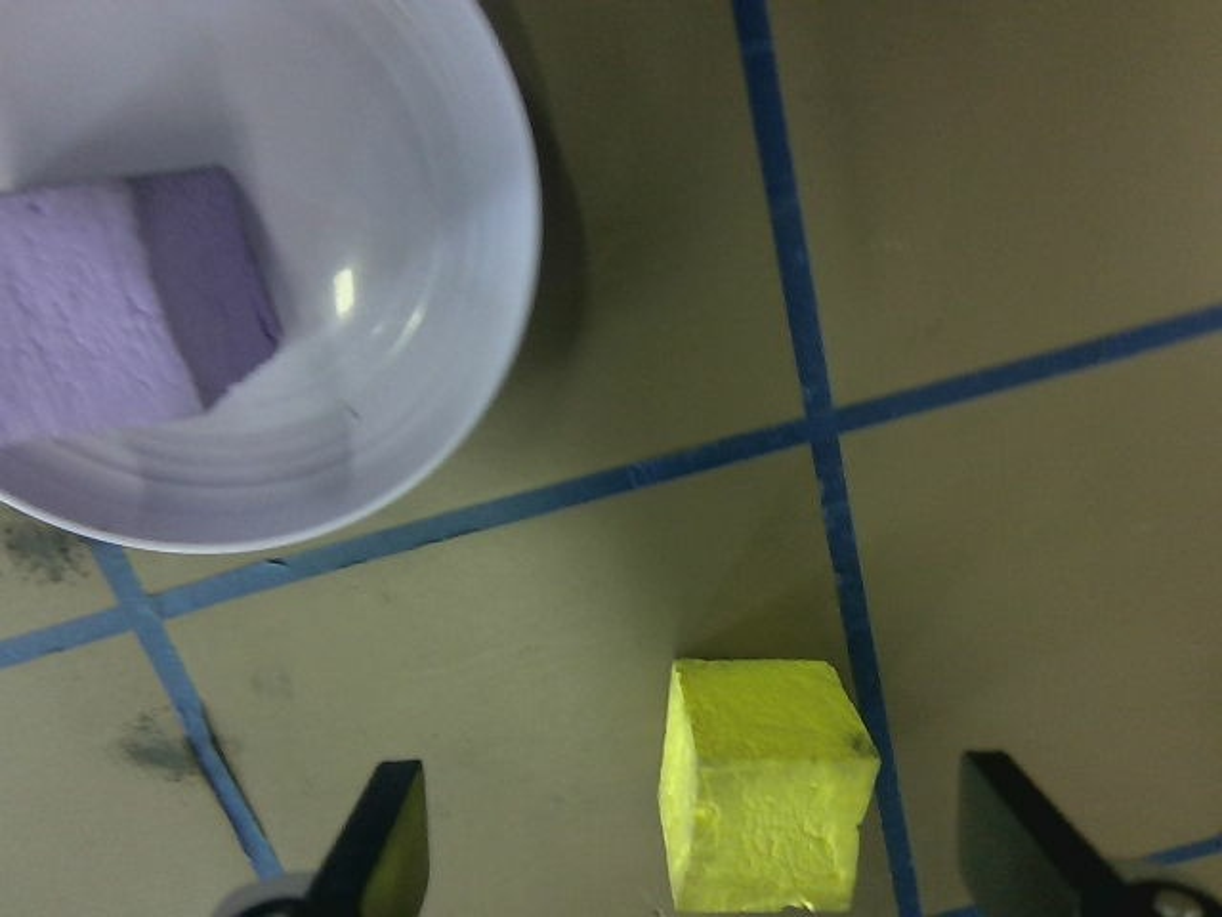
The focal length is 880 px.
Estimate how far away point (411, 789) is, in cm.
13.3
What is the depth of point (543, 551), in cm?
30.6
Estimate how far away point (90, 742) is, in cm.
31.6
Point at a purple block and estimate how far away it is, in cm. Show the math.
Location: (138, 314)
Endpoints: (110, 180), (145, 424)
Size in pixels = sqrt((145 - 110)**2 + (424 - 180)**2) = 246 px
Physical size ~ 5.7 cm
Distance = focal length * physical size / size in pixels = 880 * 5.7 / 246 = 20.4 cm
